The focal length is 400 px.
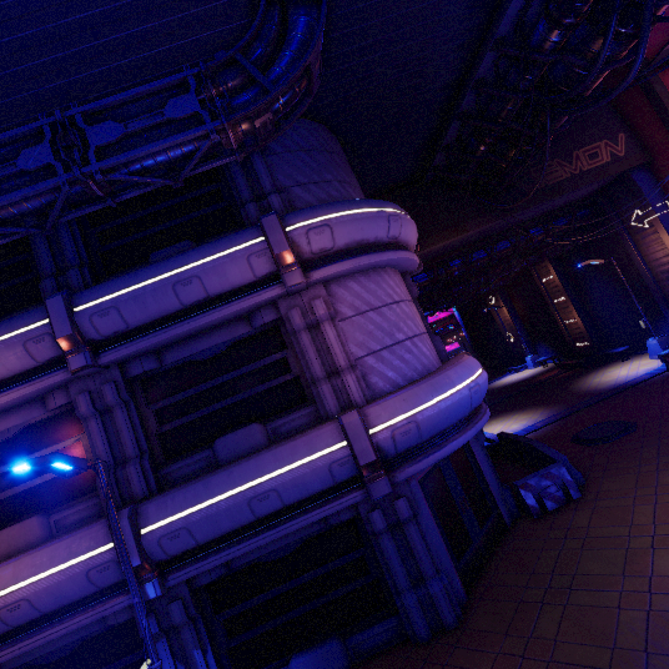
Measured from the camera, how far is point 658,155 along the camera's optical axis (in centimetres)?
1832

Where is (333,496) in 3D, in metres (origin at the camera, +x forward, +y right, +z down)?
(8.49, -0.02, 3.31)

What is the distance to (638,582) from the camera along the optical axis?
25.0ft

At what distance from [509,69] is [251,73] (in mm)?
9969

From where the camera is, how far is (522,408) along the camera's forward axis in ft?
75.1

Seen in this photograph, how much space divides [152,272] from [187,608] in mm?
6984

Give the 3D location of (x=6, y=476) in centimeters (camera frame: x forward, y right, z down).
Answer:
(919, -741, 317)

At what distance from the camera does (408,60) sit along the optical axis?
34.6 ft

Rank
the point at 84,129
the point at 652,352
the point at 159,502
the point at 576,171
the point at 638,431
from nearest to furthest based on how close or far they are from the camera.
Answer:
the point at 84,129, the point at 159,502, the point at 638,431, the point at 576,171, the point at 652,352

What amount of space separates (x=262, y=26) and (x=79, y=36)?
323cm

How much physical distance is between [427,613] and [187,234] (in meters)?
10.1

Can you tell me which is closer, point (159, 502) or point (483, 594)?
point (159, 502)

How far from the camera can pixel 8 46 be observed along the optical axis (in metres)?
6.39

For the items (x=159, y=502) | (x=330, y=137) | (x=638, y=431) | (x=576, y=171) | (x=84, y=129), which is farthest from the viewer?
(x=576, y=171)

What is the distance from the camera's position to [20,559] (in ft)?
26.1

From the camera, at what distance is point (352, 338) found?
31.2 feet

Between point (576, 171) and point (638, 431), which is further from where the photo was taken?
point (576, 171)

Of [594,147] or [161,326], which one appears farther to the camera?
[594,147]

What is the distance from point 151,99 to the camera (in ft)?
21.8

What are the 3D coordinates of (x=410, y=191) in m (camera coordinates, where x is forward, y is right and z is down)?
(18.44, 3.55, -6.78)

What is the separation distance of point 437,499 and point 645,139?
20028mm

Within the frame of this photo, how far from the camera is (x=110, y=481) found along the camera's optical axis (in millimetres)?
8643

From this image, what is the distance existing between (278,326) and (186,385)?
2.57 m
